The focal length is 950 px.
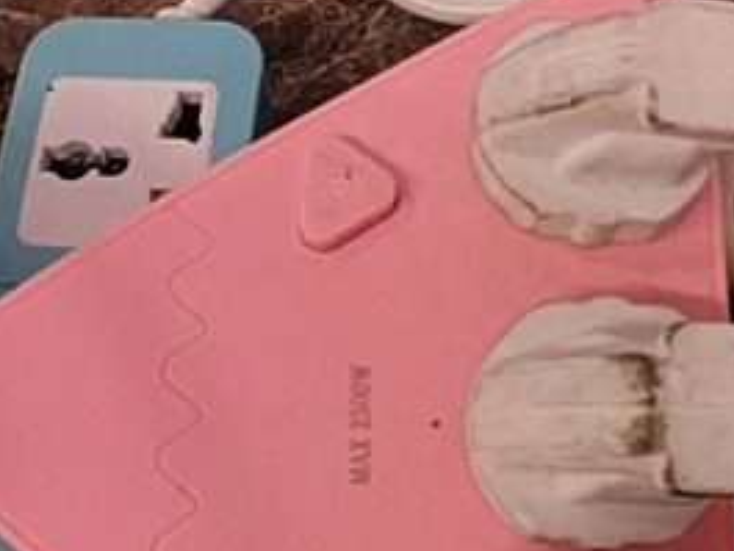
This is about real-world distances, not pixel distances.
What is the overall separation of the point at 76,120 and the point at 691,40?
115 millimetres

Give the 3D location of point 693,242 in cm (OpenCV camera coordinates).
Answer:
(4.5, -0.5, 12.6)

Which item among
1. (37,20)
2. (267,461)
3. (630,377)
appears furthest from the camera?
(37,20)

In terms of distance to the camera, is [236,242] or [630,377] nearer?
[630,377]

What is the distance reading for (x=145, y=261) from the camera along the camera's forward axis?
13.0cm

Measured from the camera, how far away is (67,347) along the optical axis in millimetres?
126

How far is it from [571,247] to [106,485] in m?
0.071

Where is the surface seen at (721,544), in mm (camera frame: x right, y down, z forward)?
(45, 35, 113)

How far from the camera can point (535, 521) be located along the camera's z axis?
0.111 meters

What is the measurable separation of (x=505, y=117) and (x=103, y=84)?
8.8cm

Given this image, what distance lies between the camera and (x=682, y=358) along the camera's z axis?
97mm

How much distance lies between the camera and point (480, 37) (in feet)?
0.458

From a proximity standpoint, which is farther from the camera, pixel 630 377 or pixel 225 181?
pixel 225 181

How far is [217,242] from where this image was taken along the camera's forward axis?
130 mm

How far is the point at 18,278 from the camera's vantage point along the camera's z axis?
0.532ft

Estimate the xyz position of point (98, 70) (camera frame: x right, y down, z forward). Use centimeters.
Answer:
(-5.2, -3.9, 17.6)

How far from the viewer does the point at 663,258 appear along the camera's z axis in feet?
0.414

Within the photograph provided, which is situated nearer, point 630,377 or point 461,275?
point 630,377

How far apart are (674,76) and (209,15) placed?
0.143m

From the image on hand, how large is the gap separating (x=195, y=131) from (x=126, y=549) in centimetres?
8.3

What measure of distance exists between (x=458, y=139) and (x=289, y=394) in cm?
4.3

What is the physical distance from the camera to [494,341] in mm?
125

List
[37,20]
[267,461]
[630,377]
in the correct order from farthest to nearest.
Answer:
[37,20] → [267,461] → [630,377]
